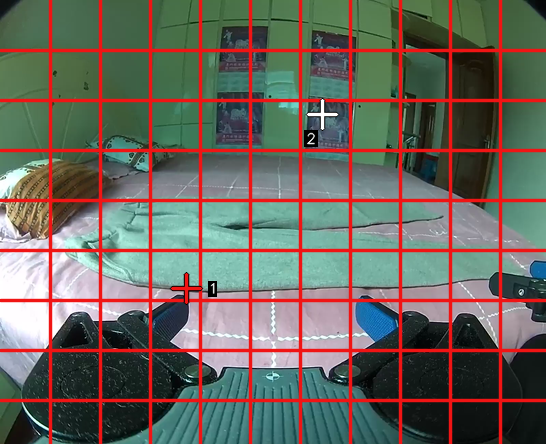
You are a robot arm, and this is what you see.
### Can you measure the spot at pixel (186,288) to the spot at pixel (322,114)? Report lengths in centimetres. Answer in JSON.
{"estimate_cm": 195.3}

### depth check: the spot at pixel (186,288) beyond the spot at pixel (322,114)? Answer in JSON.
{"estimate": false}

